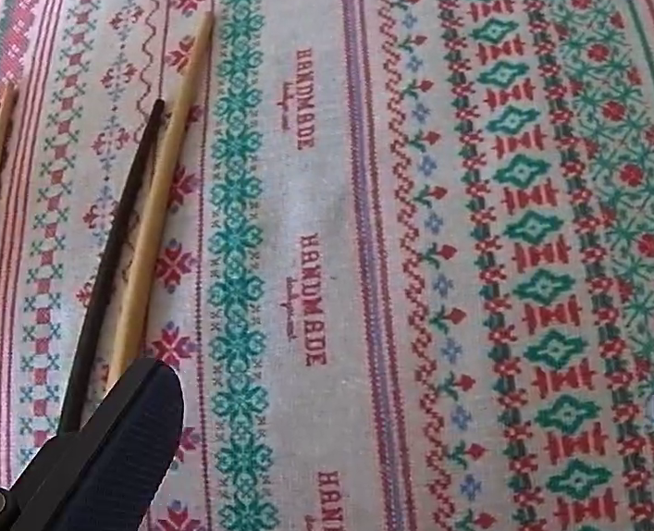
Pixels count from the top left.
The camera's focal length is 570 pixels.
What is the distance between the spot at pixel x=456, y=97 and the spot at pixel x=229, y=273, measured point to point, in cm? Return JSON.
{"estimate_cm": 9.2}
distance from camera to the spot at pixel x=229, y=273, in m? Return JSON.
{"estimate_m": 0.221}
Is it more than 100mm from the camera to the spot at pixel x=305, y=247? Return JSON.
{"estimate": true}
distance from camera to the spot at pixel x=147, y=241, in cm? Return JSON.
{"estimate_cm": 23.0}
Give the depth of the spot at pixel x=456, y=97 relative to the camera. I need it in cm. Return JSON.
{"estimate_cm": 21.3}
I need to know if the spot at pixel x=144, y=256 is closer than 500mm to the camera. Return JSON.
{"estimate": true}
